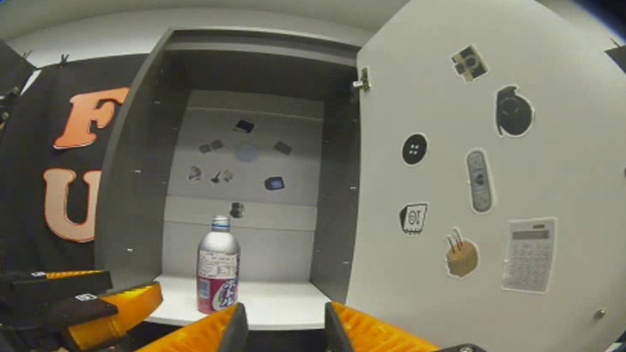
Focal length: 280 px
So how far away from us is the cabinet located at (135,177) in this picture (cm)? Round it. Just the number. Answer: 35
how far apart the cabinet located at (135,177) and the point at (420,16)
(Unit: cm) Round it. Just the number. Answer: 46
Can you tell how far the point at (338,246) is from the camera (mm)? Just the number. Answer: 436
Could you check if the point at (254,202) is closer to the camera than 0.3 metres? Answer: no
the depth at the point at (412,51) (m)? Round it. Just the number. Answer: 0.28
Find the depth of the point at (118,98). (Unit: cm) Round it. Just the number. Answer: 67
